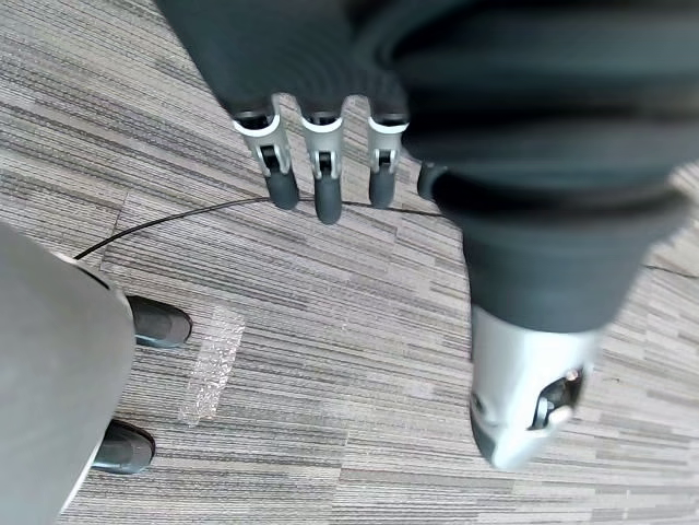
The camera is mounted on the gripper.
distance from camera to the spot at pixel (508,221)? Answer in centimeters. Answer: 8.4
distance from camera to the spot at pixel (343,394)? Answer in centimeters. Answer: 65.2
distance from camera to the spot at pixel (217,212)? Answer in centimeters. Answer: 58.0
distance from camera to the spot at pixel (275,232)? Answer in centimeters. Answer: 61.7
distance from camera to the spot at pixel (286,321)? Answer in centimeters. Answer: 61.6
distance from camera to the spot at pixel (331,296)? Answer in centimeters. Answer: 65.3
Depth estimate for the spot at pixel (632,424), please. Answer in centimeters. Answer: 102.9
